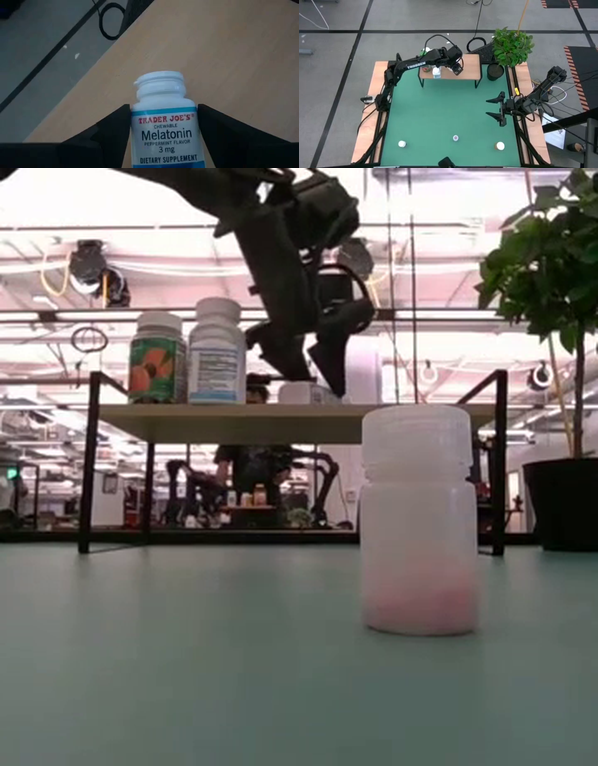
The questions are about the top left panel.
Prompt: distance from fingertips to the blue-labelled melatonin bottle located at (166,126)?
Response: It measures 2.1 centimeters.

